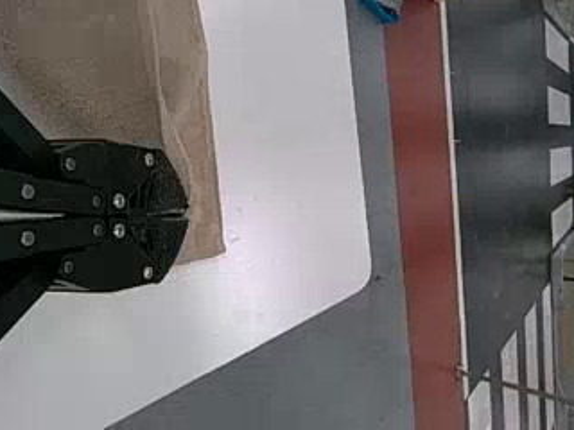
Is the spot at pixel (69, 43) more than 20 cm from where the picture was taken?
yes

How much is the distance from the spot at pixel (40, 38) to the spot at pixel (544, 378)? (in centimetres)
~656.0 cm

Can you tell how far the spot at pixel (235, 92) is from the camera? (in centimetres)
~46.0 cm

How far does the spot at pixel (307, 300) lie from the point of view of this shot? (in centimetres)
~54.5 cm

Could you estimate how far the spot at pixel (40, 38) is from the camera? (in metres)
~0.309 m

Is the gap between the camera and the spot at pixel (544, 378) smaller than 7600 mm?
yes

